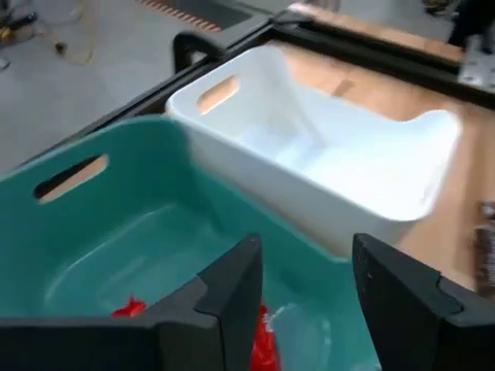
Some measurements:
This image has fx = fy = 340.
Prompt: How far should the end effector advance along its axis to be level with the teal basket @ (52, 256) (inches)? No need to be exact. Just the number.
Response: 4

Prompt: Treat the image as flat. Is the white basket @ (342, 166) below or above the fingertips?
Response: above

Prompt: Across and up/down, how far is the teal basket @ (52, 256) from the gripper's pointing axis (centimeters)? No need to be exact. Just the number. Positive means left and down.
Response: [16, 6]

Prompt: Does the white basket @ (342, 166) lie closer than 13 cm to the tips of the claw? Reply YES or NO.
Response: NO

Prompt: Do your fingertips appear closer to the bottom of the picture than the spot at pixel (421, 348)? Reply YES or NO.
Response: NO

